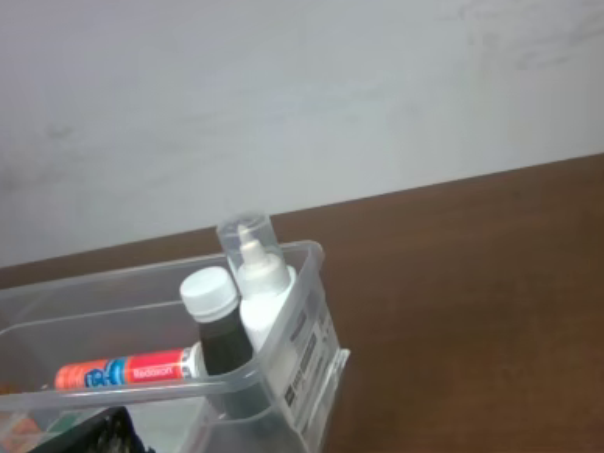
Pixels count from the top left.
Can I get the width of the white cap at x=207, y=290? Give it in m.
Approximately 0.029 m.

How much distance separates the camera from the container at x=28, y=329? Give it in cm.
Approximately 42.7 cm.

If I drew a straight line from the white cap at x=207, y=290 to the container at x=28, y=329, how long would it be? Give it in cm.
About 25.2 cm apart.

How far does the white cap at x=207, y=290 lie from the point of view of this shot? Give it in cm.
Its depth is about 28.4 cm.

